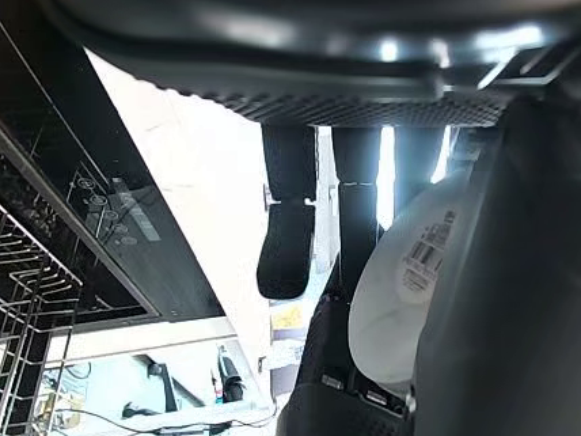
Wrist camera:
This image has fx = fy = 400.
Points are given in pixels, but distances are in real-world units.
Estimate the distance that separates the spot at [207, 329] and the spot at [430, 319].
Around 73 cm

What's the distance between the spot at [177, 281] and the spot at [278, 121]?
Around 56 cm

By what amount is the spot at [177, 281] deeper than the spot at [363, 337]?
Around 51 cm

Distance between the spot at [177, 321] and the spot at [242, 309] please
Around 11 cm

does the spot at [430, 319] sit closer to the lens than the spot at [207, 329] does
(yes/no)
Yes

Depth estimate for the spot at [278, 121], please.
Around 9 cm

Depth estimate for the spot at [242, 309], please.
Around 71 cm

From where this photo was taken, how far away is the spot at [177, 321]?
Around 73 cm

